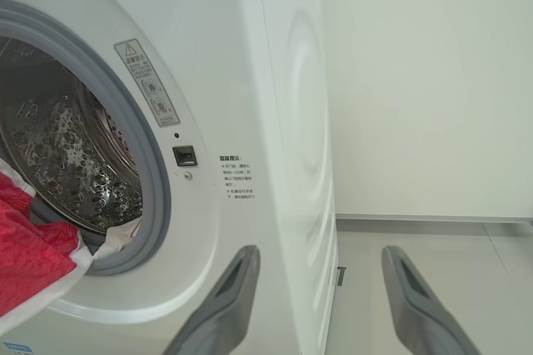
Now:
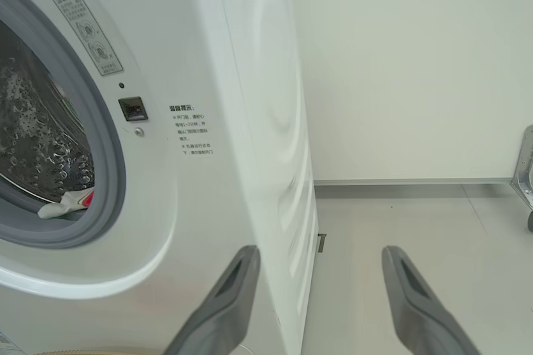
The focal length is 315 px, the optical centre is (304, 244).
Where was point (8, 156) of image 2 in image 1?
[54, 184]
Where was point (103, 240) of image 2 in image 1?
[142, 270]
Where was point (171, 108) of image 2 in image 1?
[220, 158]
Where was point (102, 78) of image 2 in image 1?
[160, 128]
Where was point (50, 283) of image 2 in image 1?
[86, 307]
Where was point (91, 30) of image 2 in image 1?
[154, 88]
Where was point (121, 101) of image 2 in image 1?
[175, 148]
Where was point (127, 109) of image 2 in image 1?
[179, 155]
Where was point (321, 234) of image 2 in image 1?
[341, 267]
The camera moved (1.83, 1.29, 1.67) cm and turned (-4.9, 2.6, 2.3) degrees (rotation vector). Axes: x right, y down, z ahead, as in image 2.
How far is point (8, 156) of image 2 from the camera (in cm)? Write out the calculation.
In image 1: (54, 184)
Lens distortion: too large to triangulate
Estimated depth ~ 47.9 cm
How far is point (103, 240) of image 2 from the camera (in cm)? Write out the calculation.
In image 1: (142, 270)
Lens distortion: small
With the camera's turn undone = (142, 270) rotated by (4.9, -2.6, -2.3) degrees = (125, 250)
Parallax in x = 125 - 103 = 22 px
Pixels from centre = 125 - 304 = -179 px
Depth = (focal length * move right - pixels from centre * move ahead) / parallax = (315 * 1.83 - (-179) * 1.67) / 22 = (576.45 - (-298.93)) / 22 = 875.38 / 22 = 39.8 cm
